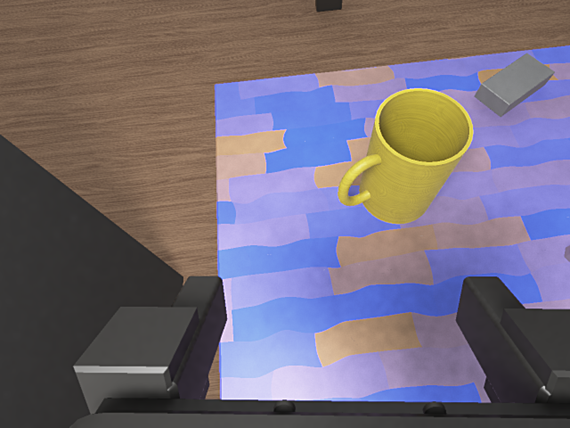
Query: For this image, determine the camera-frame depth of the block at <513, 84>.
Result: 0.407 metres
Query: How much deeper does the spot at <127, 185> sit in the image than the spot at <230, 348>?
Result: 1.107 metres
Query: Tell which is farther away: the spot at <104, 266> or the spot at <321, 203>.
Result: the spot at <104, 266>
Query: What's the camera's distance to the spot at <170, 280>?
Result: 1.131 metres
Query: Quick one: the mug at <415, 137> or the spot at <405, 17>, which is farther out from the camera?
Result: the spot at <405, 17>
